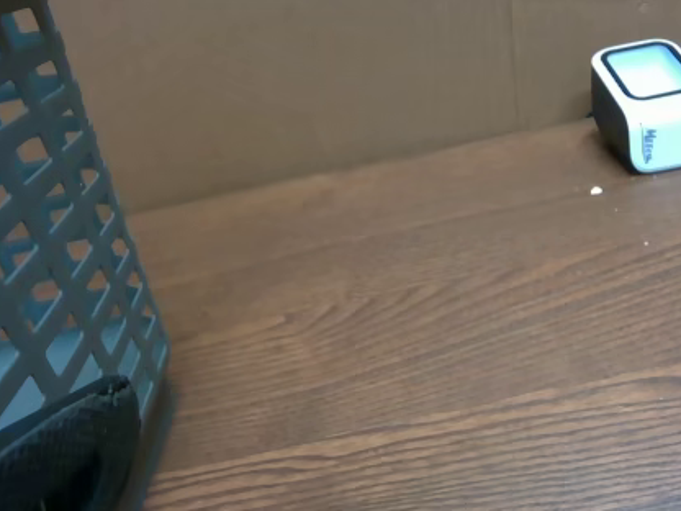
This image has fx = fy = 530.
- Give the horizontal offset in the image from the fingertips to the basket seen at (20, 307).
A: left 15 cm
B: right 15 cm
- A: left 15 cm
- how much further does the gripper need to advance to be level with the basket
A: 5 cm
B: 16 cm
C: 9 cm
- C: 9 cm
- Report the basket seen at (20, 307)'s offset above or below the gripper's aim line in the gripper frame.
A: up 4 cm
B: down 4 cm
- B: down 4 cm
